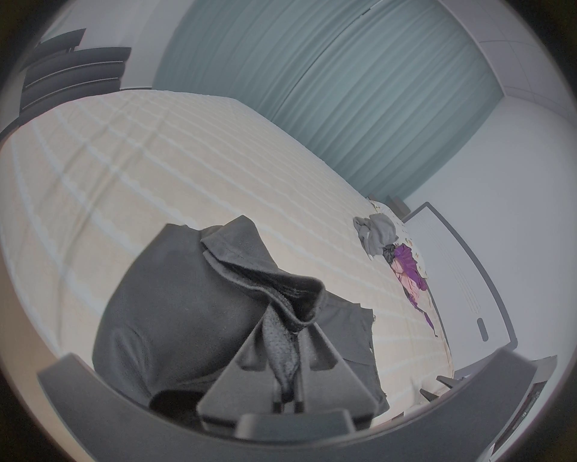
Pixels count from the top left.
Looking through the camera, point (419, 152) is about one hundred twenty-three centimetres away.
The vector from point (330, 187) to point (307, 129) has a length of ninety-four centimetres.
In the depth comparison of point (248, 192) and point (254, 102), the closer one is point (248, 192).
